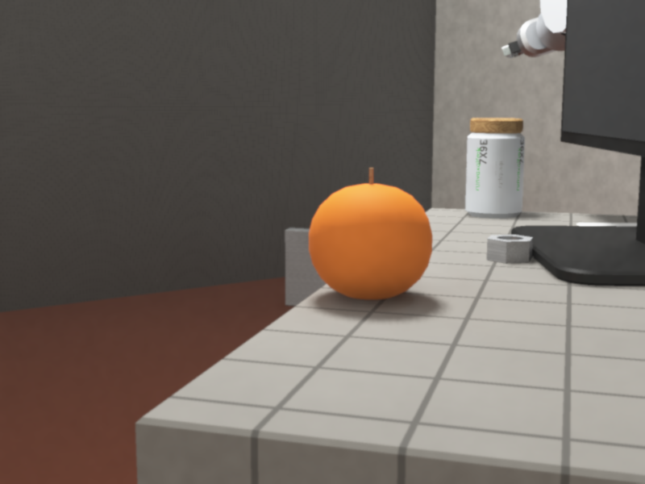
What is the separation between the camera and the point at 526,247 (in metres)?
0.64

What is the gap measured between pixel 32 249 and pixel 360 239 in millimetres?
3439

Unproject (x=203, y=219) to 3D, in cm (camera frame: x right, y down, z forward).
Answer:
(-57.7, -11.1, 409.9)

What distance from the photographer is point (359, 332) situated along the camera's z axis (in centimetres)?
44.5

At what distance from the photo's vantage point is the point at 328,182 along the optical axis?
4465 mm

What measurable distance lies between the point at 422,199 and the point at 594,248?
4205mm

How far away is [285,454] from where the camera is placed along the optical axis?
30.7 centimetres

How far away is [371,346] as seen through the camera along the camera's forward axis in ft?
1.38

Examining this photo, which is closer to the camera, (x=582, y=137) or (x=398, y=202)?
(x=398, y=202)

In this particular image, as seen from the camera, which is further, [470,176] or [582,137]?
[470,176]

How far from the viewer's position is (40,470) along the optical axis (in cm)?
206.4

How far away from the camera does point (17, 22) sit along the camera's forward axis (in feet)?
11.53

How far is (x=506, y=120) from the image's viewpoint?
87.5 centimetres

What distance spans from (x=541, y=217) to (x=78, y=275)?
319.1 centimetres

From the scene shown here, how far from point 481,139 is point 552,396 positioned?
22.27 inches

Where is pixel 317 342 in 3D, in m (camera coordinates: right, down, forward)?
(-0.003, 0.051, 0.427)

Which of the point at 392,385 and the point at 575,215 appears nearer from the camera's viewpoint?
the point at 392,385

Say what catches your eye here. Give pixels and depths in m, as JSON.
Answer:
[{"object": "jar", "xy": [495, 168], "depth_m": 0.881}]
